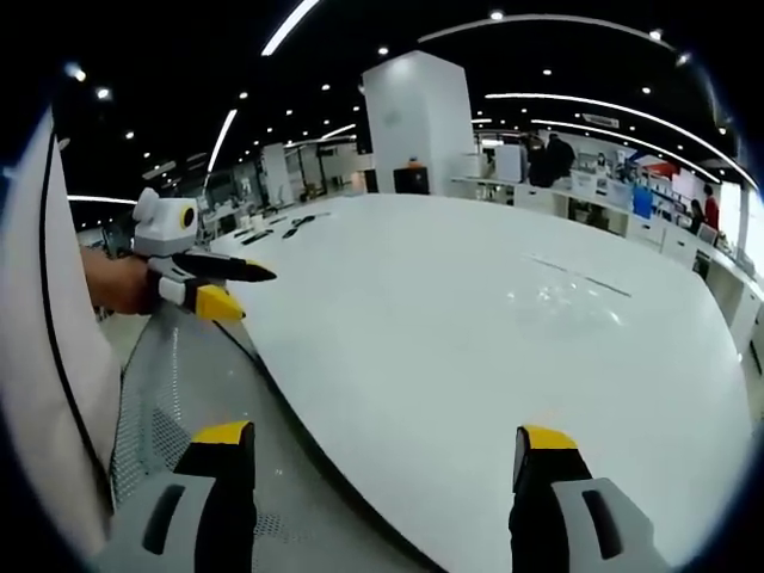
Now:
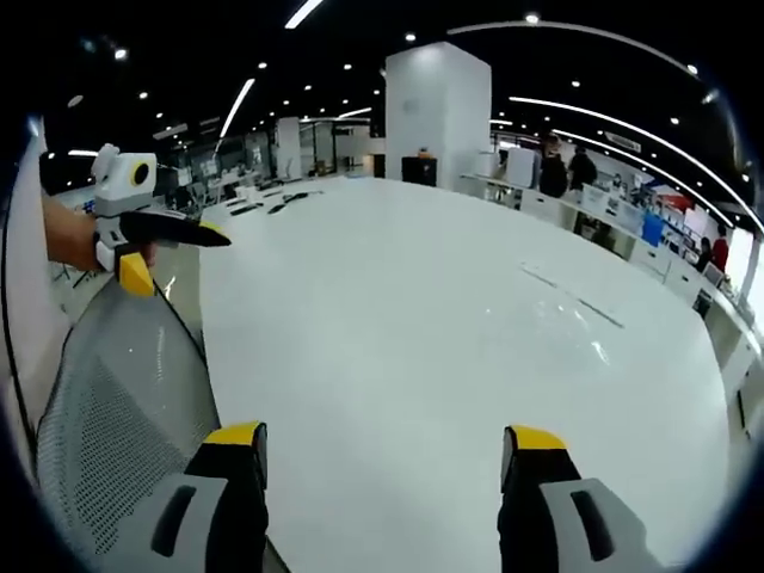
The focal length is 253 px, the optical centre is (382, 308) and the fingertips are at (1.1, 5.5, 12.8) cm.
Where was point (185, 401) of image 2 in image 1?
[254, 415]
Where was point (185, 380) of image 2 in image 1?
[252, 397]
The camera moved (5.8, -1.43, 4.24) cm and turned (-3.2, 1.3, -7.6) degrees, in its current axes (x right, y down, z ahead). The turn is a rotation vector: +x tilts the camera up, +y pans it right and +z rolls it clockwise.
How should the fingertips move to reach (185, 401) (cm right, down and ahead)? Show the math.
In image 1: (254, 415)
Lens distortion: too large to triangulate
Estimated depth: about 20.2 cm
Right of the camera: about -21.8 cm
Down from the camera: about 10.3 cm
Offset = (right, down, depth) - fingertips = (-21.8, 10.3, 20.2) - (1.1, 5.5, 12.8) = (-22.9, 4.8, 7.4) cm
Would the fingertips close on that exact spot? no
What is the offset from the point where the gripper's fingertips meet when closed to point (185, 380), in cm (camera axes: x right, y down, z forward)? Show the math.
In image 1: (252, 397)
Lens distortion: too large to triangulate
Estimated depth: about 22.6 cm
Right of the camera: about -23.6 cm
Down from the camera: about 8.6 cm
Offset = (right, down, depth) - fingertips = (-23.6, 8.6, 22.6) - (1.1, 5.5, 12.8) = (-24.7, 3.1, 9.8) cm
Would the fingertips close on that exact spot? no
